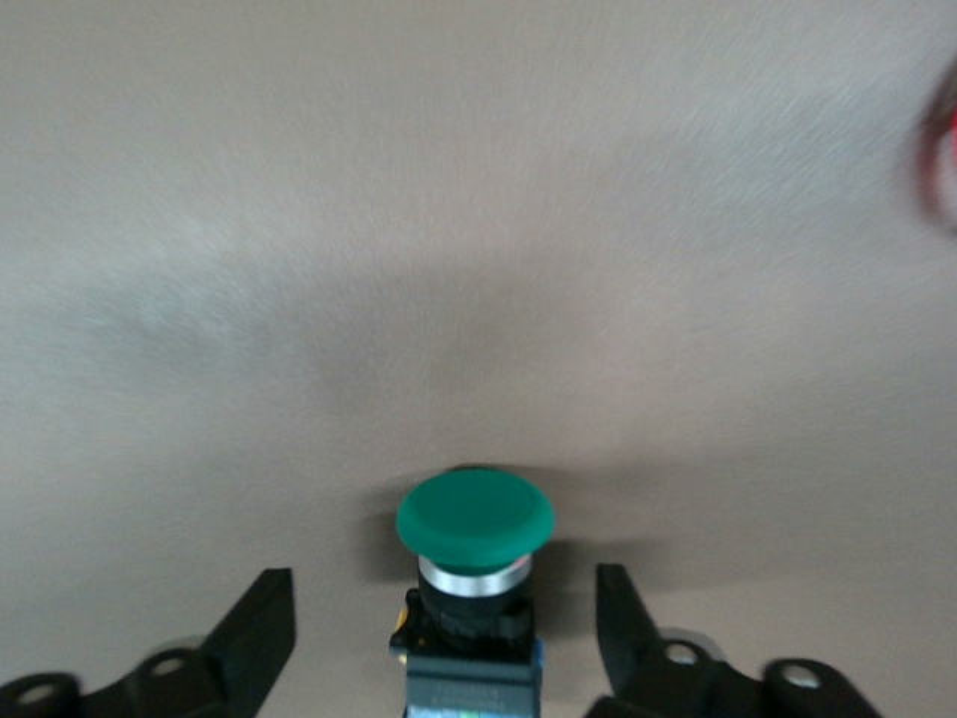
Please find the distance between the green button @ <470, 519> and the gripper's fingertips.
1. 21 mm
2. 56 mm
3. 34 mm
3.
